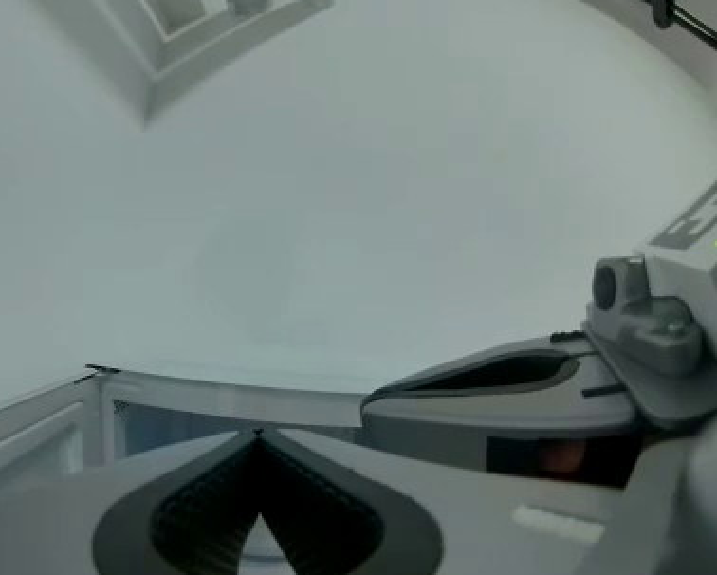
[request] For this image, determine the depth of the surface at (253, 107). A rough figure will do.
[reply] The surface at (253, 107) sits 62 centimeters from the camera.
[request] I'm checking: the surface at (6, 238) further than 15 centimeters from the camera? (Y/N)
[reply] Y
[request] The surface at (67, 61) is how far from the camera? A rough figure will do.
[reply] The estimated depth of the surface at (67, 61) from the camera is 26 centimeters.
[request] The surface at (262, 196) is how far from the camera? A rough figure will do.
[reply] Along the camera's viewing axis, the surface at (262, 196) is 60 centimeters out.
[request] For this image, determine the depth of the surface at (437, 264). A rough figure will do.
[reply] In this image, the depth of the surface at (437, 264) is roughly 67 centimeters.
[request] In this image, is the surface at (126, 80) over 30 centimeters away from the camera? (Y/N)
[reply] Y
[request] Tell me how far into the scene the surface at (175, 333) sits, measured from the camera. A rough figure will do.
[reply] The scene depth at the surface at (175, 333) is 54 centimeters.
